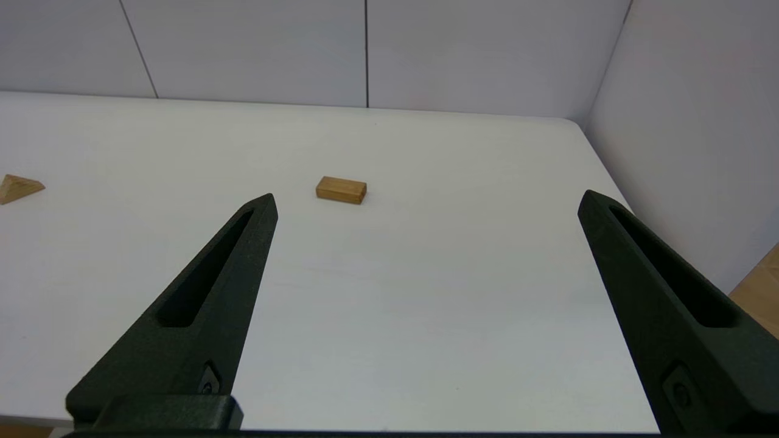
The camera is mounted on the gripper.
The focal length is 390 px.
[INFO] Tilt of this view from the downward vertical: 50 degrees
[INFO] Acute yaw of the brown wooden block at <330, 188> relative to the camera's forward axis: 73 degrees
